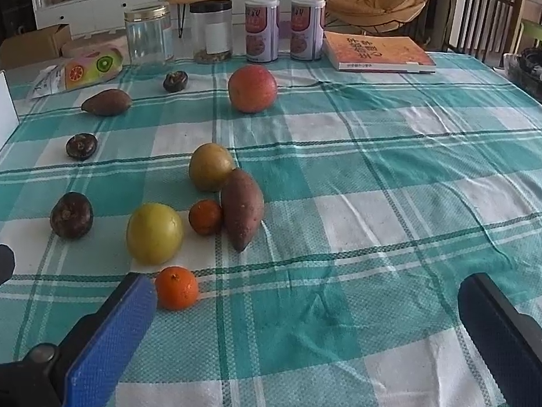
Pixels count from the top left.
Q: Trading the positions of the sweet potato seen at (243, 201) and the book, which of them, the sweet potato or the book, moves to the left?
A: the book
Q: If the big orange seen at (176, 285) were pushed to the left in the image, would it end up nearer the photo's centre?
A: no
Q: Suppose the image is mirrored top-to-bottom; is the book then positioned lower in it than the big orange seen at (176, 285)?
A: yes
Q: Going to the sweet potato after the book, would the gripper head left or right?
A: left
Q: Does the big orange seen at (176, 285) fall short of being as close to the camera as the book?
A: no
Q: If you pull the snack bag seen at (98, 67) toward the centre of the photo, on which side of it are you, left or right?
A: right
